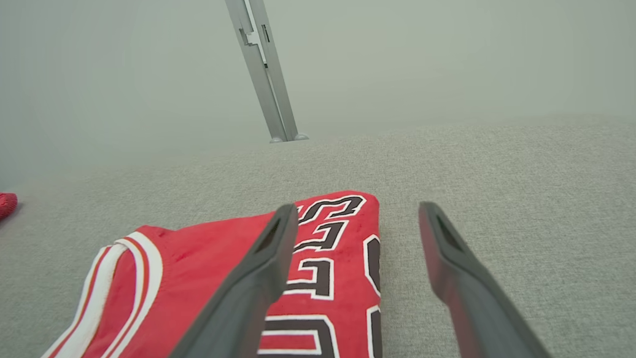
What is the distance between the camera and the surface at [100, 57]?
Around 75.8 centimeters
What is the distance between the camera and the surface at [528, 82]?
Around 65.0 centimeters
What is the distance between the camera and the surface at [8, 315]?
Around 26.2 centimeters
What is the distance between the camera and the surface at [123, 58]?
Around 75.2 centimeters
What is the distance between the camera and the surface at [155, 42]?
Around 72.3 centimeters
